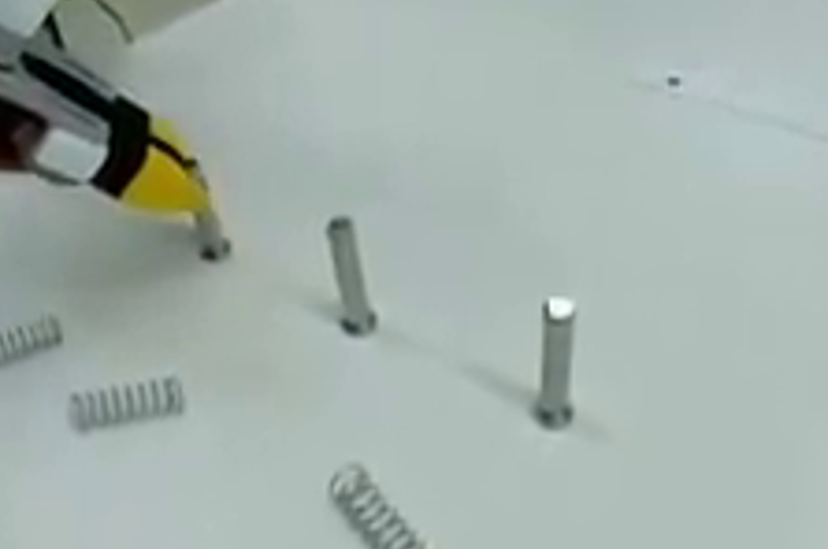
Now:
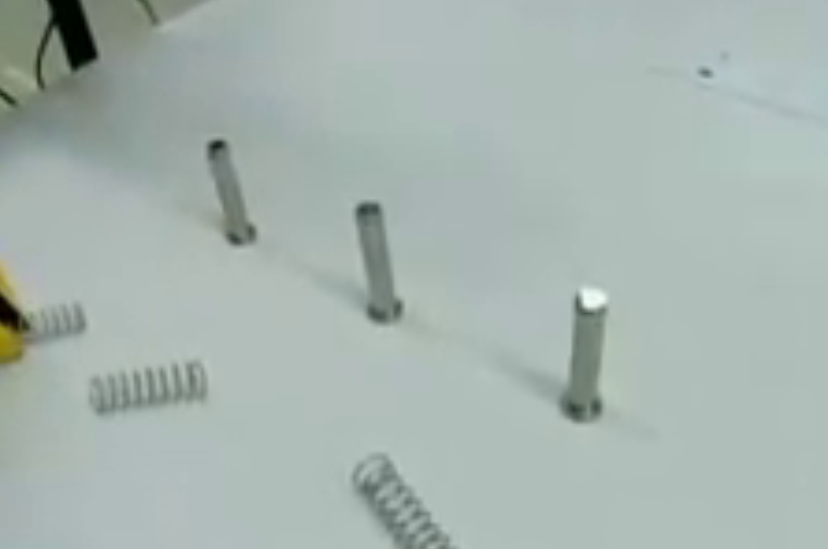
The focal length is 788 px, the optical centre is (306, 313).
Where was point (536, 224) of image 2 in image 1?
[506, 235]
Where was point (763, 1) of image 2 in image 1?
[731, 9]
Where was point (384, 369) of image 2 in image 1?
[358, 381]
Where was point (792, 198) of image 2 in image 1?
[760, 203]
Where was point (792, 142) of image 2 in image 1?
[760, 148]
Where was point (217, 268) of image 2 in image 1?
[191, 285]
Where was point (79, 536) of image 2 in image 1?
out of view
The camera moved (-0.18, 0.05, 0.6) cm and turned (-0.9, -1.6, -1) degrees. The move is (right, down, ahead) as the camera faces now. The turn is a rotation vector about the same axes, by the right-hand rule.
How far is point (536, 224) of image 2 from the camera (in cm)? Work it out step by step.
Same point in image 1: (506, 235)
Lens distortion: too large to triangulate
Depth by eye ≈ 38.4 cm
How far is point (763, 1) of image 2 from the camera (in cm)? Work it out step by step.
Same point in image 1: (731, 9)
Lens distortion: too large to triangulate
Depth by eye ≈ 56.0 cm
